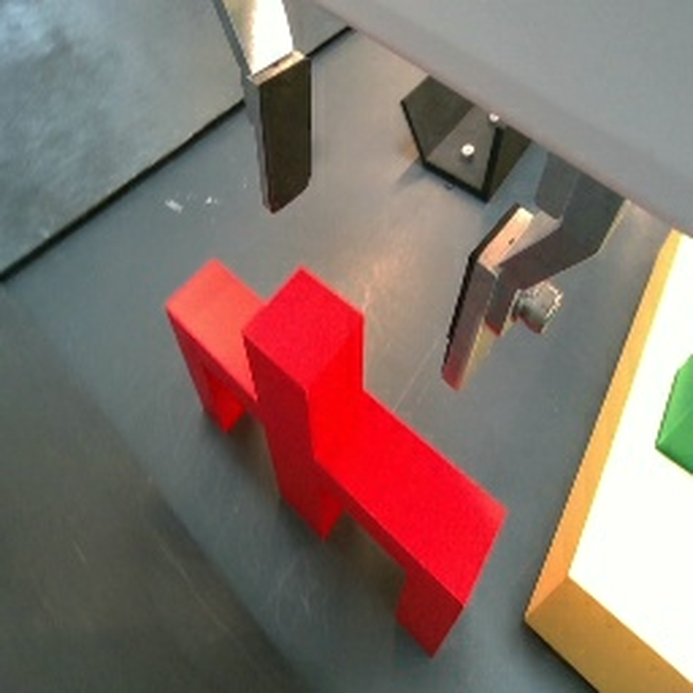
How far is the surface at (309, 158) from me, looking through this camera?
16.0 centimeters

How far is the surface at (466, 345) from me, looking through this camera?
11.7 centimeters

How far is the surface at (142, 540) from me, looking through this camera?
18.3 centimeters

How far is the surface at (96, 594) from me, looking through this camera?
15.3 centimeters

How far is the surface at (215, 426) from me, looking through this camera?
24.1 centimeters

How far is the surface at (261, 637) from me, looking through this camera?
18.1 centimeters

